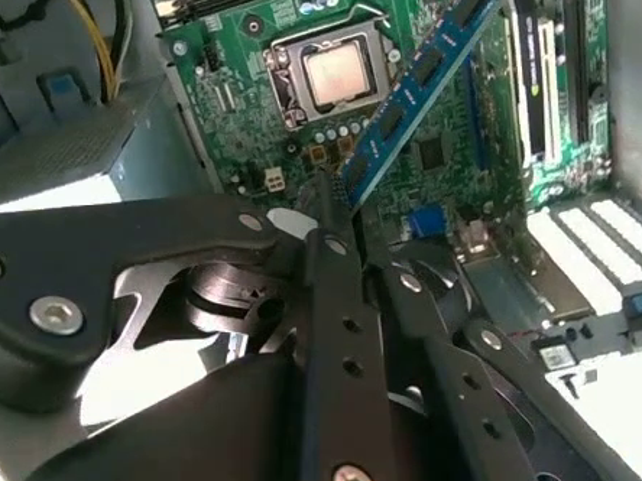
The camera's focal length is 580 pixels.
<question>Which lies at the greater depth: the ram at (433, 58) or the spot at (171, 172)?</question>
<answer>The spot at (171, 172).</answer>
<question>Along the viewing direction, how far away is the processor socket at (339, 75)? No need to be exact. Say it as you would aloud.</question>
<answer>Thirty-three centimetres.</answer>
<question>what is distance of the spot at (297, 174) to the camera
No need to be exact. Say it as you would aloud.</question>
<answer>Thirty-six centimetres.</answer>
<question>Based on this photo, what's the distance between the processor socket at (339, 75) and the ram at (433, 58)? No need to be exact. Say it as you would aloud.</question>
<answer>Eighteen centimetres.</answer>
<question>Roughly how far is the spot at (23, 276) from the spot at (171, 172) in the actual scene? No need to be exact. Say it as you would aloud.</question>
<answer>Twenty-two centimetres.</answer>
